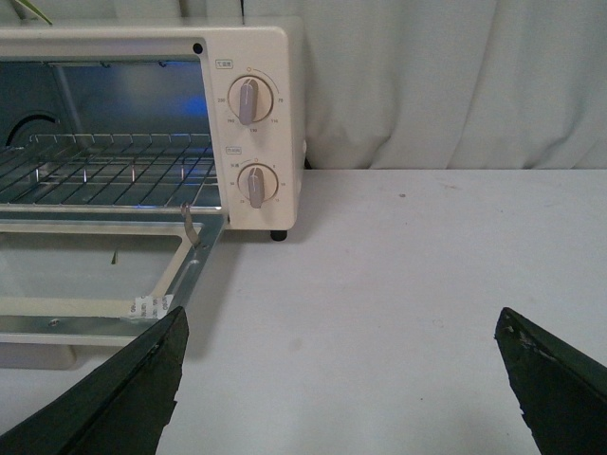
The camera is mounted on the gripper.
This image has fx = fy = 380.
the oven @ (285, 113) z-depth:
30.4 cm
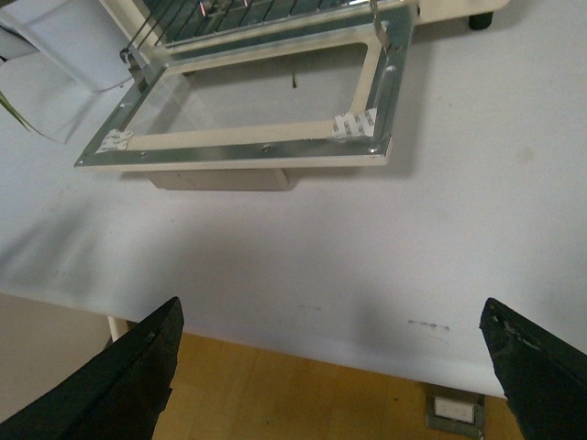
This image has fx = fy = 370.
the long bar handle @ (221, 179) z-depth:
29.0 cm
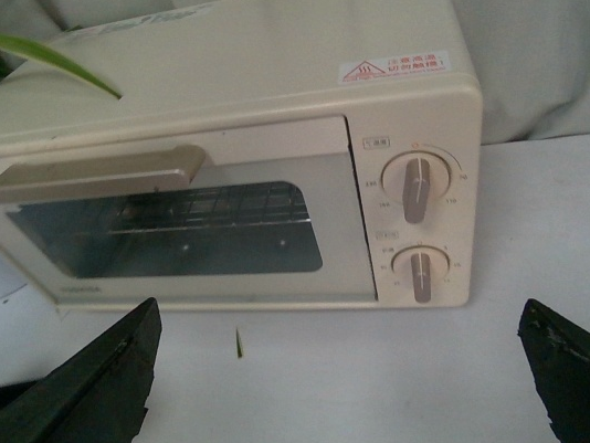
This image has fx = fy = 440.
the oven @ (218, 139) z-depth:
23.2 cm
